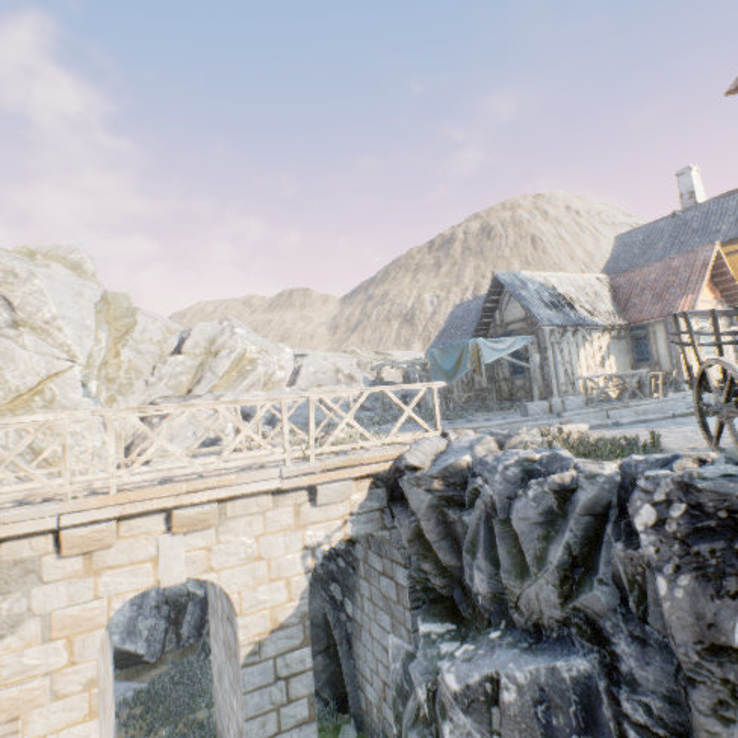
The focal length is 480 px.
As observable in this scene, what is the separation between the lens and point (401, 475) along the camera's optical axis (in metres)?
8.53

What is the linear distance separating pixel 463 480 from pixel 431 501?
2.01ft

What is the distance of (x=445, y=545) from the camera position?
749 cm

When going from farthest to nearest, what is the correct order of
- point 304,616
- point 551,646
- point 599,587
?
point 304,616 → point 551,646 → point 599,587

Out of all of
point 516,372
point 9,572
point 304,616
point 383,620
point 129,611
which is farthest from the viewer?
point 516,372

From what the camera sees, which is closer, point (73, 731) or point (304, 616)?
point (73, 731)

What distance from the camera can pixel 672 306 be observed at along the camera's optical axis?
20199mm

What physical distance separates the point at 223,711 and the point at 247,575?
4085 mm

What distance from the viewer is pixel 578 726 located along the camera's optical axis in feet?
15.8

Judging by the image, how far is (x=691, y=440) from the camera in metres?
7.26

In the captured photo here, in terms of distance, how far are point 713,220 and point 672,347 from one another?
9137mm

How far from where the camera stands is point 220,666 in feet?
32.9

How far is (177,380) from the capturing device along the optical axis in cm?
2770

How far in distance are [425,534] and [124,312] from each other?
28887mm

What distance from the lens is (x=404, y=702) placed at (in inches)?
361

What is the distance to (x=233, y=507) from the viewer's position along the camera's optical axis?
7924mm

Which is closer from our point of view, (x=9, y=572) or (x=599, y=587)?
(x=599, y=587)

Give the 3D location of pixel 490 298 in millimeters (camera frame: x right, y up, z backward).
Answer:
(5867, 3387, -22798)

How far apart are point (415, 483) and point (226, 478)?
297cm

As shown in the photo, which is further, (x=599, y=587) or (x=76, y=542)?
(x=76, y=542)

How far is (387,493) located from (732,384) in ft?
18.8

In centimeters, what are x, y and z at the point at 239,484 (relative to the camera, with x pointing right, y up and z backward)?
(-203, -182, -785)

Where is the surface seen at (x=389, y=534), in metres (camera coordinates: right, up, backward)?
(0.40, -3.01, -9.01)
